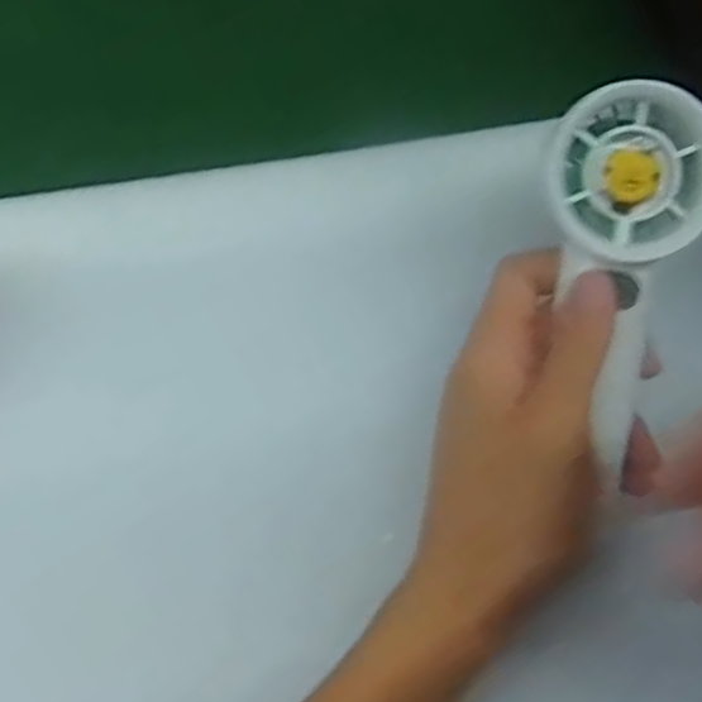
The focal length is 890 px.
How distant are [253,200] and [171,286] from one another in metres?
0.05

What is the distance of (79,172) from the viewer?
0.89 metres

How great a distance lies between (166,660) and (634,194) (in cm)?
27.0

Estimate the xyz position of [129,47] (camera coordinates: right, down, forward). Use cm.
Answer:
(-20.1, -27.9, 84.5)

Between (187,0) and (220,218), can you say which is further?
(187,0)

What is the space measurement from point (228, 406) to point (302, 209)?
9.3 cm

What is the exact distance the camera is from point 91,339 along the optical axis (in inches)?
15.54

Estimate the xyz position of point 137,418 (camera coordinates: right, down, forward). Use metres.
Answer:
(-0.092, 0.029, 0.397)

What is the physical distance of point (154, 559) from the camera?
0.39m

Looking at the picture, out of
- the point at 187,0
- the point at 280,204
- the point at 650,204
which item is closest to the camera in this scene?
the point at 650,204

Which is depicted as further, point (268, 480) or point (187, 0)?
point (187, 0)

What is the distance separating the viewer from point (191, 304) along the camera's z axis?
0.40m

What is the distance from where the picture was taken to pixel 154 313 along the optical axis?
39.8 centimetres

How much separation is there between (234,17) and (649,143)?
0.60m

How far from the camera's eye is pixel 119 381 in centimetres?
39.7

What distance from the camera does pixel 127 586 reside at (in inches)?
15.32

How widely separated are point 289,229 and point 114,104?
0.55m

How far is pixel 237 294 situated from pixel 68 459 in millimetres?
99

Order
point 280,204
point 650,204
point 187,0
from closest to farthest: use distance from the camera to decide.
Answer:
1. point 650,204
2. point 280,204
3. point 187,0

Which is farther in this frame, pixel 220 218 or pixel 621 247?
pixel 220 218

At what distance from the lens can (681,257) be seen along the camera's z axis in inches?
15.25

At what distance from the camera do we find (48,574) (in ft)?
1.25

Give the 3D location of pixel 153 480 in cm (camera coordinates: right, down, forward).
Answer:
(-8.5, 5.6, 39.7)
